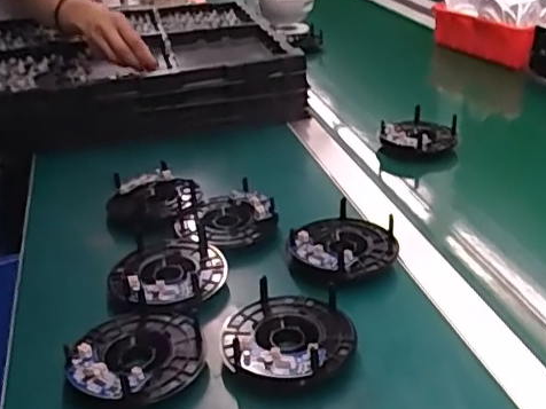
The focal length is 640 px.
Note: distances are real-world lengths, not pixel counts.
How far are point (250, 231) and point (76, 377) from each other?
233 millimetres

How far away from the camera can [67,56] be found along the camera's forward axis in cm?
107.1

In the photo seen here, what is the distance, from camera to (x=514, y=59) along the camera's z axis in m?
1.09

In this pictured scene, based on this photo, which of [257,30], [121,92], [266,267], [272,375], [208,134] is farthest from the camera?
[257,30]

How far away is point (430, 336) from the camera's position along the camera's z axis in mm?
509

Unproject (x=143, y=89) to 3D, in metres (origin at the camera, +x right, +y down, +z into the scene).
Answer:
(-0.168, -0.150, 0.840)

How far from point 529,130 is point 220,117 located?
22.31 inches

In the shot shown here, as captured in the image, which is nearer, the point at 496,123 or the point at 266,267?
the point at 266,267

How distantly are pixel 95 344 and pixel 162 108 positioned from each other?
449 millimetres

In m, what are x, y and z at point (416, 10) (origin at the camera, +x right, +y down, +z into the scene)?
(0.294, -0.396, 1.317)

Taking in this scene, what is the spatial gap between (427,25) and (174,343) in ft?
3.32

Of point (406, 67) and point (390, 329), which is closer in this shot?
point (390, 329)

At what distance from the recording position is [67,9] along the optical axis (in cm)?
105.1

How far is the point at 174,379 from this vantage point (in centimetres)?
46.0

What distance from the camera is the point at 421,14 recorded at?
129.2 centimetres

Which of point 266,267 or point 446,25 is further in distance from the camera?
point 446,25

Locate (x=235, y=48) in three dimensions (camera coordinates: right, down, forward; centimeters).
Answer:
(-6.3, -26.4, 109.3)

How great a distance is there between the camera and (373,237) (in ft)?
2.01

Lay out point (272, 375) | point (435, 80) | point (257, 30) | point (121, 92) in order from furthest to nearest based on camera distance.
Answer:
point (435, 80) → point (257, 30) → point (121, 92) → point (272, 375)

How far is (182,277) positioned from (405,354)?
0.20 metres

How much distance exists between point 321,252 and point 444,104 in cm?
83.8

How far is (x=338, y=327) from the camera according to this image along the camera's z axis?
0.51m

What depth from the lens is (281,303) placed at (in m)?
0.53
